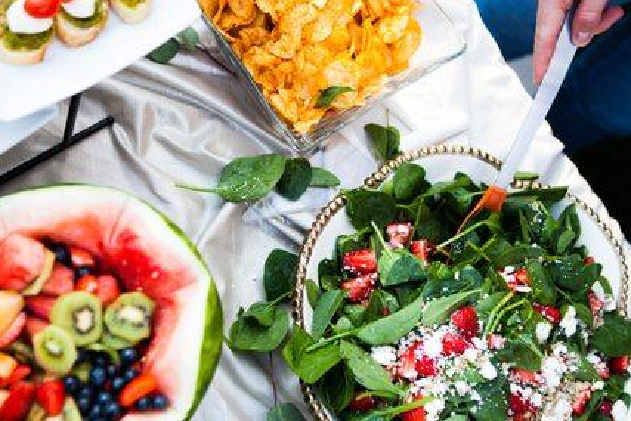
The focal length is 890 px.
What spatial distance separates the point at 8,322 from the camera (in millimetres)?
765

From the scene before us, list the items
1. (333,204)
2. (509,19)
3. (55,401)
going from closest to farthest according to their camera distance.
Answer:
(55,401) → (333,204) → (509,19)

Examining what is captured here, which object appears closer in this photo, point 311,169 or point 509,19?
point 311,169

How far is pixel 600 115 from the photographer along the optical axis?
5.58ft

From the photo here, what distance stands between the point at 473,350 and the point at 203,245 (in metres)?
0.35

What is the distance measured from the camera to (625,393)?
1.05m

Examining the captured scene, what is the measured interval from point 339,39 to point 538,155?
0.35 m

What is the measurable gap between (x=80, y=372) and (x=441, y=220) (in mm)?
482

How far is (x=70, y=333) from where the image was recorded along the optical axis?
0.78 m

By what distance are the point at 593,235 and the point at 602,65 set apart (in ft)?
2.05

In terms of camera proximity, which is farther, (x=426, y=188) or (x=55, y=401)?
(x=426, y=188)

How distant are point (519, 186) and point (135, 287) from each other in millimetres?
517

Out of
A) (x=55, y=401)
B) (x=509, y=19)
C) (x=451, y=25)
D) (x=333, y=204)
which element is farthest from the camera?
(x=509, y=19)

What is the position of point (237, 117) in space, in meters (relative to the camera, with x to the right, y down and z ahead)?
(-0.10, -0.12, 1.16)

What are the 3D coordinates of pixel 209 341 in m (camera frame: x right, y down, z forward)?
(-0.10, 0.12, 0.80)

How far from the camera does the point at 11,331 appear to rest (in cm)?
77

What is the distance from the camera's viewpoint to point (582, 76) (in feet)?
5.53

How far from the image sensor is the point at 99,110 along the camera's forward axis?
111 centimetres

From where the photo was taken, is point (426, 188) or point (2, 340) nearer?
point (2, 340)

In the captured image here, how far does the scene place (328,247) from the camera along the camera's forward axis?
1013 mm

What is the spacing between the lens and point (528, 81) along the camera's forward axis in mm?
2172

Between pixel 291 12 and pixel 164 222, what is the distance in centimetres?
39

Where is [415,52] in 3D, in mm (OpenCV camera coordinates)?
(132, -208, 1184)
